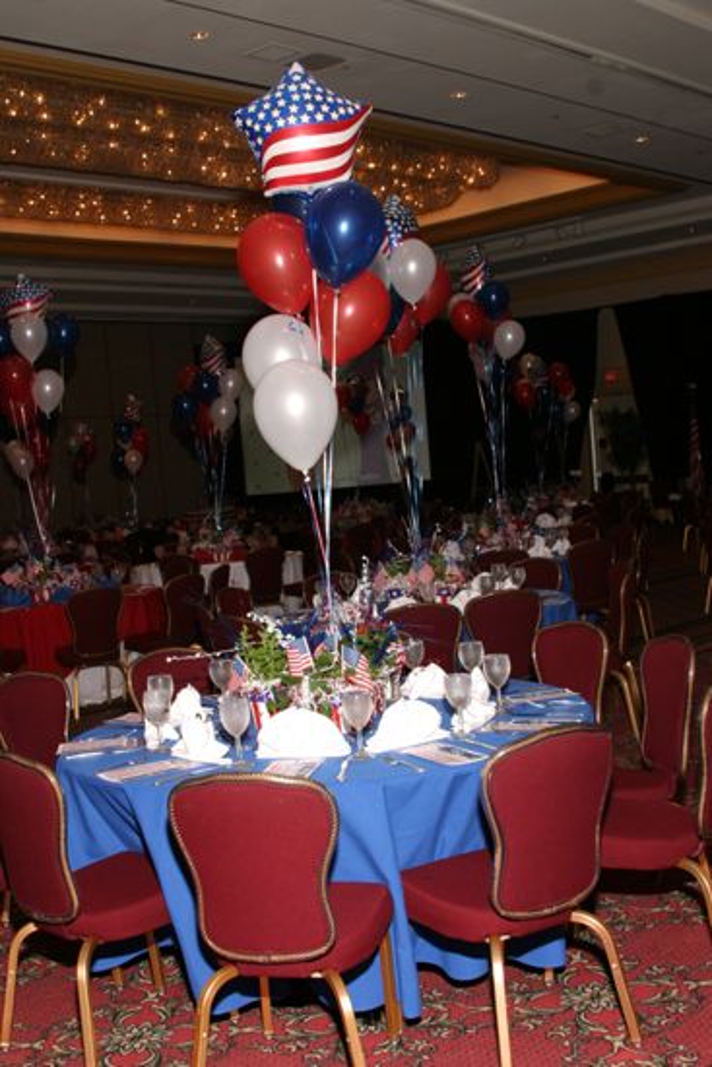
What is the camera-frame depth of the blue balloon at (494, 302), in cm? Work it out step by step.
Edge pixels: (493, 280), (493, 320)
Real size across the view: about 32.7 cm
Size in the image = 320 - 280 = 40 px
Focal length: about 1280 px
Distance = focal length * real size / size in the image = 1280 * 32.7 / 40 = 1046.4 cm
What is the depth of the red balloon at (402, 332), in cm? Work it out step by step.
Edge pixels: (416, 313), (392, 354)
Real size across the view: about 27.9 cm
Size in the image = sqrt((416 - 392)^2 + (354 - 313)^2) = 48 px
Distance = focal length * real size / size in the image = 1280 * 27.9 / 48 = 744.0 cm
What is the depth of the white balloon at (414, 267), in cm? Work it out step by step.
Edge pixels: (413, 237), (413, 306)
Real size across the view: about 36.7 cm
Size in the image = 306 - 237 = 69 px
Distance = focal length * real size / size in the image = 1280 * 36.7 / 69 = 680.8 cm
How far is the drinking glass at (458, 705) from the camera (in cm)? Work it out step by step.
Edge pixels: (457, 672), (457, 732)
Real size across the view: about 17.7 cm
Size in the image = 732 - 672 = 60 px
Distance = focal length * real size / size in the image = 1280 * 17.7 / 60 = 377.6 cm
